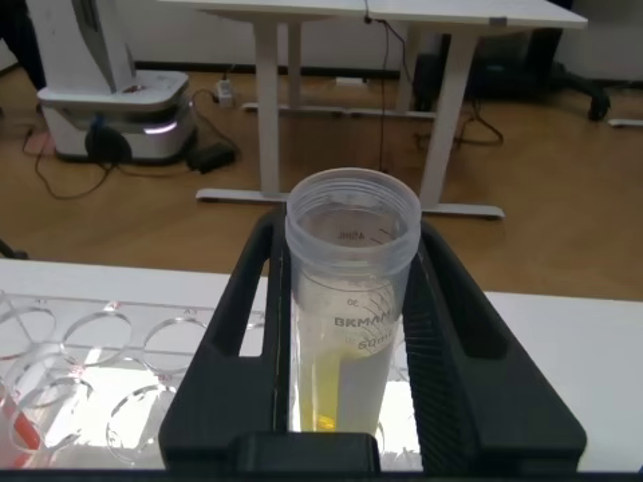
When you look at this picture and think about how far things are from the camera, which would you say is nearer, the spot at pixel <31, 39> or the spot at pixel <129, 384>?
the spot at pixel <129, 384>
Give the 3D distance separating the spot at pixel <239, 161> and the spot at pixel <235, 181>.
0.18 m
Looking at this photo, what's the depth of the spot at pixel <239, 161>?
1.97 m
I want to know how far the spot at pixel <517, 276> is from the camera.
1.42 m
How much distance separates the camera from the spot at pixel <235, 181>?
1.82 m
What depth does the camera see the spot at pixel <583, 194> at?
1.84 m
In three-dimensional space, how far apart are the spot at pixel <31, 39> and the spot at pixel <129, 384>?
2.47 m
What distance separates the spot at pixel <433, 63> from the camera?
2.49 m
